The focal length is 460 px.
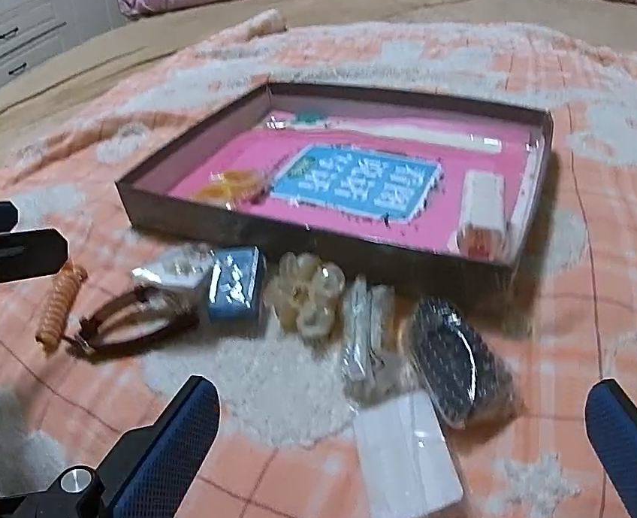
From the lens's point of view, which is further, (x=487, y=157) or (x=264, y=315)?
(x=487, y=157)

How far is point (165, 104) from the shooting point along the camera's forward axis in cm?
59.6

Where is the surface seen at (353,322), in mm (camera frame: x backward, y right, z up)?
(-236, 18, -32)

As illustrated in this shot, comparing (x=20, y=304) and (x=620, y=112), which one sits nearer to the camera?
(x=20, y=304)

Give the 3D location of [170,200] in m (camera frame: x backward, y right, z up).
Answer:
(-0.314, -0.106, 0.041)

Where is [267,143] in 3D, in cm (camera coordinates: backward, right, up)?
(-43.8, -5.1, 11.1)

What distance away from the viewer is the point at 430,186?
0.343 meters

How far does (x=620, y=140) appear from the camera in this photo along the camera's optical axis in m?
0.375

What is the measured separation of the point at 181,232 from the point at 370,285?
0.150 m

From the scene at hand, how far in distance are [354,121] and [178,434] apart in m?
0.407

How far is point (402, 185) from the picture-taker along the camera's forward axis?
13.70 inches

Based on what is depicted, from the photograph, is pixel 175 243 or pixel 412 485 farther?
pixel 175 243

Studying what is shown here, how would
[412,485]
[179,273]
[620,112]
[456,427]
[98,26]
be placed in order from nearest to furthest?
[412,485] → [456,427] → [179,273] → [620,112] → [98,26]

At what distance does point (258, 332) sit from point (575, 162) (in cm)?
29.8

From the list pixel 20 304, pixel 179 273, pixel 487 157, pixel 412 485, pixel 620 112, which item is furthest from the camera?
pixel 620 112

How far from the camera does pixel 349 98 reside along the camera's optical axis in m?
0.452

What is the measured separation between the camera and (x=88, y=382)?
0.838 feet

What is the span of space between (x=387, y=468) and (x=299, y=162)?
277 mm

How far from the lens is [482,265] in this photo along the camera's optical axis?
0.727 feet

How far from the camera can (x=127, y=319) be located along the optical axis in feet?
0.949

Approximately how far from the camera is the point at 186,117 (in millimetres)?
499

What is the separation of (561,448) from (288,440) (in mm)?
129

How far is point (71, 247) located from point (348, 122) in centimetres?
29.0
